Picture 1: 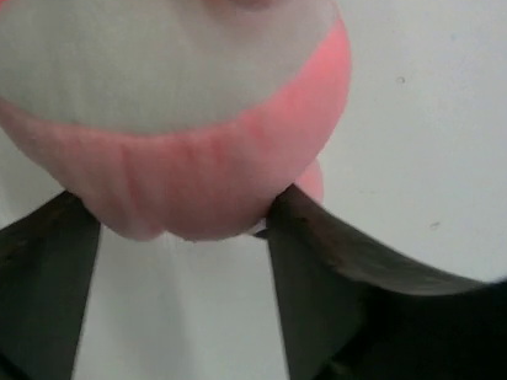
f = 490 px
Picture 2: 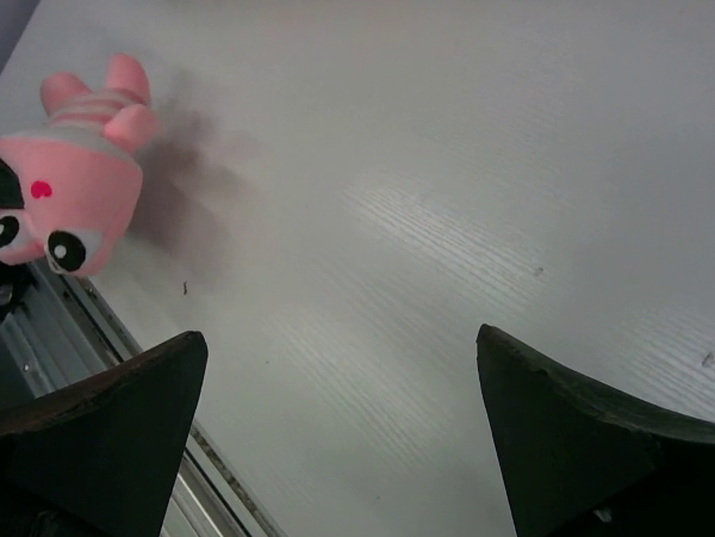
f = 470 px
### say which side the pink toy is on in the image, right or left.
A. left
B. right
A

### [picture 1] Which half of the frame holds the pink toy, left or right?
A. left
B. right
A

